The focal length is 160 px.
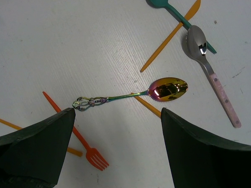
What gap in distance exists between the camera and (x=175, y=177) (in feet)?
0.36

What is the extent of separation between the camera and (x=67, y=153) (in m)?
0.29

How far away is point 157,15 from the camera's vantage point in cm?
31.2

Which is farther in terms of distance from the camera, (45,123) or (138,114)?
(138,114)

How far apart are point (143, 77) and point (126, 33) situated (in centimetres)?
8.9

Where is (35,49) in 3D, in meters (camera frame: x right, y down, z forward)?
(-0.163, -0.080, 0.294)

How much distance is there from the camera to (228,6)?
32.3cm

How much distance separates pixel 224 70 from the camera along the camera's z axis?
12.55 inches

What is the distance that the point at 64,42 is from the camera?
298mm

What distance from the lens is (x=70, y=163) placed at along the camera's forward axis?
292 mm

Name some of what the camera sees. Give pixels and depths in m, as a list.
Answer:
- red fork [91,154]: 0.285 m
- teal spoon [166,1]: 0.307 m
- orange knife [170,35]: 0.311 m
- iridescent metal spoon [128,95]: 0.302 m
- silver pink-handled spoon [201,45]: 0.299 m

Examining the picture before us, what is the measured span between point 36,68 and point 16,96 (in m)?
0.06

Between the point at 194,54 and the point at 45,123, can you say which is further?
the point at 194,54

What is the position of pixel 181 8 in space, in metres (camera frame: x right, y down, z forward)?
(0.108, -0.166, 0.316)

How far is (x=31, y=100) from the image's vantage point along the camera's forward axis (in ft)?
0.95

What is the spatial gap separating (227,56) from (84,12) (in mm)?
287

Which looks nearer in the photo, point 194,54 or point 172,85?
point 172,85

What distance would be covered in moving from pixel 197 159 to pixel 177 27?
0.29 meters
